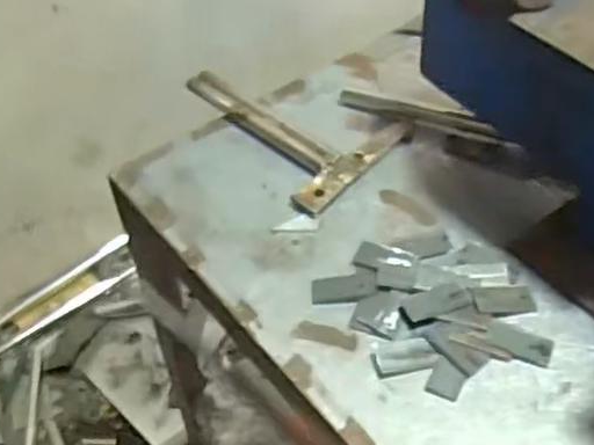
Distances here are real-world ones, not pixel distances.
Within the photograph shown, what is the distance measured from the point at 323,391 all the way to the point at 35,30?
2.414 feet

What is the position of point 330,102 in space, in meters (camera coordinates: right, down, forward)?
(0.032, -0.118, 0.800)

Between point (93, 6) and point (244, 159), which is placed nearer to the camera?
point (244, 159)

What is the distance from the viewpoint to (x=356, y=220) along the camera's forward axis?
27.10 inches

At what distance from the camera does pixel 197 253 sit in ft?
2.220

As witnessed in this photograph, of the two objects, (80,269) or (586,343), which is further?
(80,269)

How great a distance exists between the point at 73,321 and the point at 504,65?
864 mm

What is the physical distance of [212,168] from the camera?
745 millimetres

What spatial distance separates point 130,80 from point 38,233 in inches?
10.68

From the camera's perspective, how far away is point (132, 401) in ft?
3.814

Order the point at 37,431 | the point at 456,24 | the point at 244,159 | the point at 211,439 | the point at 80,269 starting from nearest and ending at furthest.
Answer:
the point at 456,24 < the point at 244,159 < the point at 211,439 < the point at 37,431 < the point at 80,269

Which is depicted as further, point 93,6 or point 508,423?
point 93,6

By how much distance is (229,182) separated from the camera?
2.397 feet

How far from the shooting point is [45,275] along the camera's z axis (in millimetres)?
1304

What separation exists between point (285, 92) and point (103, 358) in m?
0.581

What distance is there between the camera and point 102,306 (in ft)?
4.226

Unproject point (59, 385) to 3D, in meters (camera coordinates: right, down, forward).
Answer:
(-0.337, 0.232, 1.175)

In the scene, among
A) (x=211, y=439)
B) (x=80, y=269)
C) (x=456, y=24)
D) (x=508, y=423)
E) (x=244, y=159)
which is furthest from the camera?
(x=80, y=269)

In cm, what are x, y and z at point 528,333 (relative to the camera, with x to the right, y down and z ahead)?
(17.2, 8.2, 60.1)

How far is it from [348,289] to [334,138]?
17.2cm

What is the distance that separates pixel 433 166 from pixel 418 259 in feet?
0.378

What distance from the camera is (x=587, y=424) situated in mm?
552

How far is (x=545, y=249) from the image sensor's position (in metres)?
0.640
